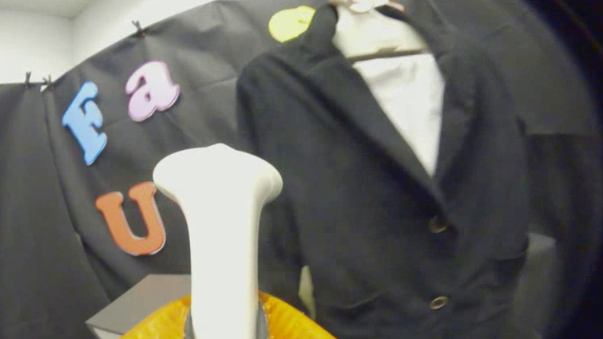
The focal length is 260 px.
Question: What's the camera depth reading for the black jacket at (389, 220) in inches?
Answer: 11.0

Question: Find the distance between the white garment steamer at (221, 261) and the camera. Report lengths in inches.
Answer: 4.0

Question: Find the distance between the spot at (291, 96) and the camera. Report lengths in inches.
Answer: 11.9

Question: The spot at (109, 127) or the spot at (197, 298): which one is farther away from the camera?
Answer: spot at (109, 127)

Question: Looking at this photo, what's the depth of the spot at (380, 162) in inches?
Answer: 11.0

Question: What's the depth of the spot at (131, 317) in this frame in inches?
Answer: 14.9

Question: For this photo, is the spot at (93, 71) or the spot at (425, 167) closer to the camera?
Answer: spot at (425, 167)

